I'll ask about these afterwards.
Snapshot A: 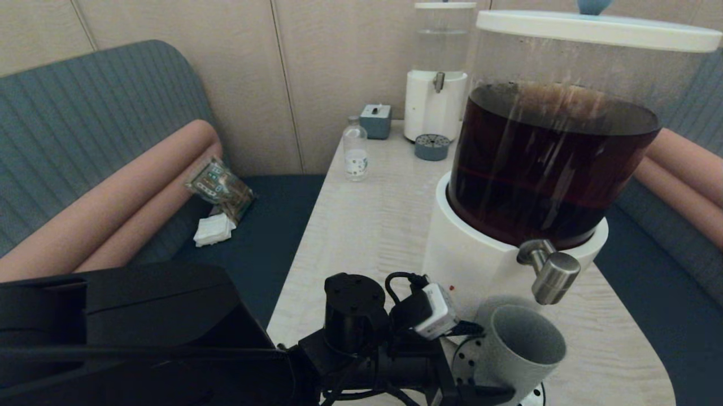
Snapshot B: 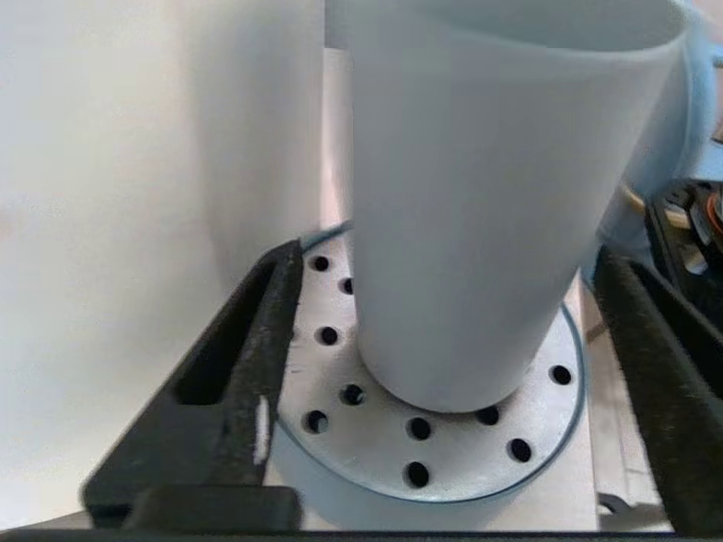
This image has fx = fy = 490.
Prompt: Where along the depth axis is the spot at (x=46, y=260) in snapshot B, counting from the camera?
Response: 12.0 cm

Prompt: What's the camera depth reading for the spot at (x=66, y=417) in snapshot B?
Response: 16.6 cm

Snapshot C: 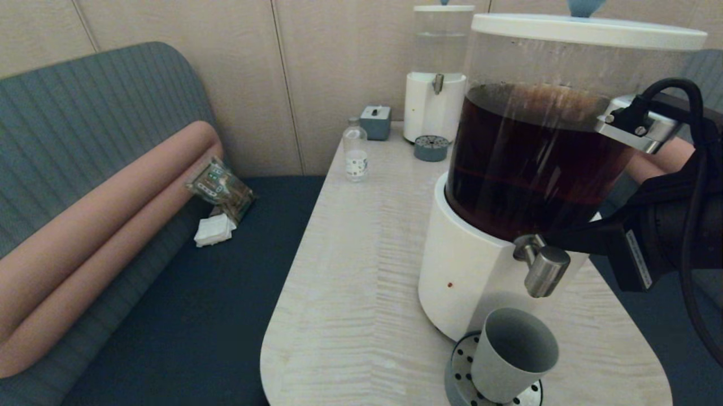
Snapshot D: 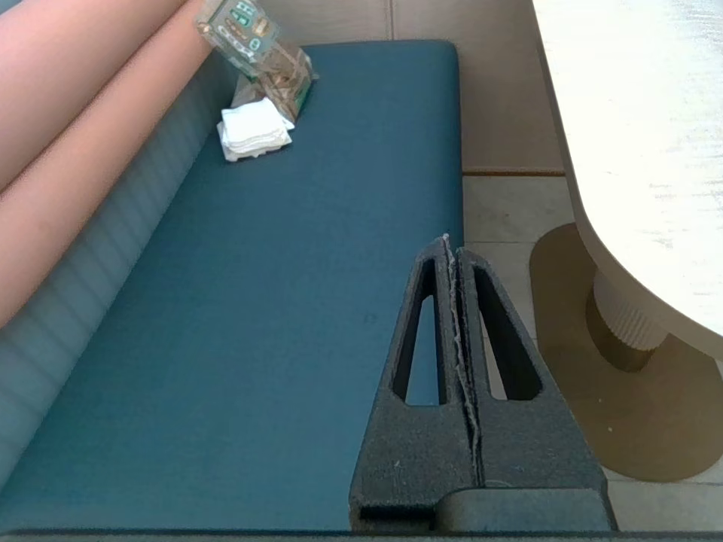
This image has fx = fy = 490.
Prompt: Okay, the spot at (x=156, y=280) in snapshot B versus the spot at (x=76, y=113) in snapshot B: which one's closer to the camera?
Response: The spot at (x=76, y=113) in snapshot B

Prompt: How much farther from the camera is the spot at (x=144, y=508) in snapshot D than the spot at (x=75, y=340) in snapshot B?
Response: 45.4 cm

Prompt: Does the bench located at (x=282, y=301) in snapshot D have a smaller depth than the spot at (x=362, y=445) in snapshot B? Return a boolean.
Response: False

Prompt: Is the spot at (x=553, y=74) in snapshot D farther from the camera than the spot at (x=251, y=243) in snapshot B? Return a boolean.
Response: True

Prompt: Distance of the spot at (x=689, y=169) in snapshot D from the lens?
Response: 39.2 cm

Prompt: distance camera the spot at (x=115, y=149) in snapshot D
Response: 77.2 cm

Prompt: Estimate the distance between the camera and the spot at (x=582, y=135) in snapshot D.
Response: 44.2 cm

